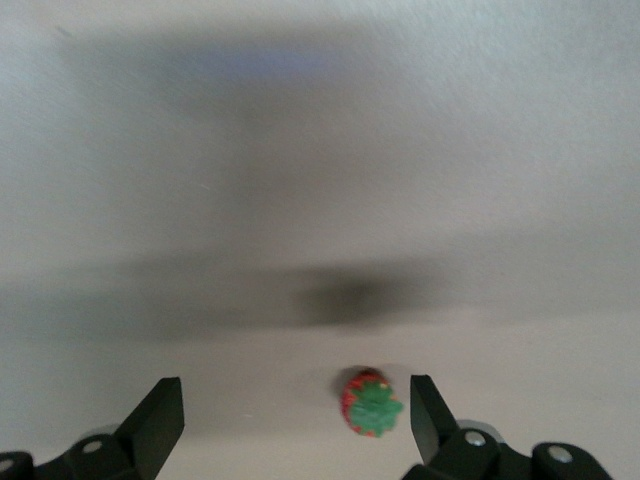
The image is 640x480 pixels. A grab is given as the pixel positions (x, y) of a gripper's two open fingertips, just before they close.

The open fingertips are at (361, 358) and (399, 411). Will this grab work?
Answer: Yes

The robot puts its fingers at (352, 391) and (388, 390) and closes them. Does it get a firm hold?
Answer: No

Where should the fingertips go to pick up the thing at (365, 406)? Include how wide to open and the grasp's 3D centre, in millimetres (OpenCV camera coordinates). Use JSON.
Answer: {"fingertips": [[321, 392], [421, 389]], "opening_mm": 55, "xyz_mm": [27, 83, 214]}

